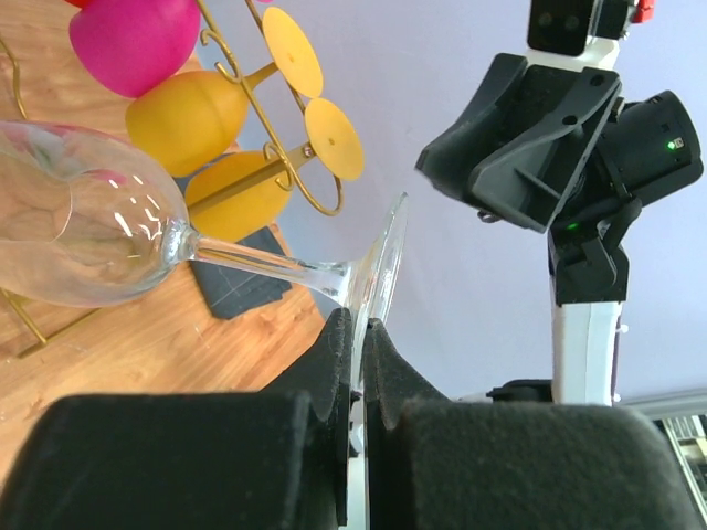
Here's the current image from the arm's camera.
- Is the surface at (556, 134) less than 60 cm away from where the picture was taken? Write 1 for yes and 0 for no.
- 1
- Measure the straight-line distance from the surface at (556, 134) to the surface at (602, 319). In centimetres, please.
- approx 22 cm
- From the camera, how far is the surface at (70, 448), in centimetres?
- Around 3 cm.
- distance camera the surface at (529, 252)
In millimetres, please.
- Maybe 753 mm.
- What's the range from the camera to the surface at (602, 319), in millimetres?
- It's roughly 389 mm from the lens.
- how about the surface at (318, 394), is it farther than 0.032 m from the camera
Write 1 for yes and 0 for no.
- 1
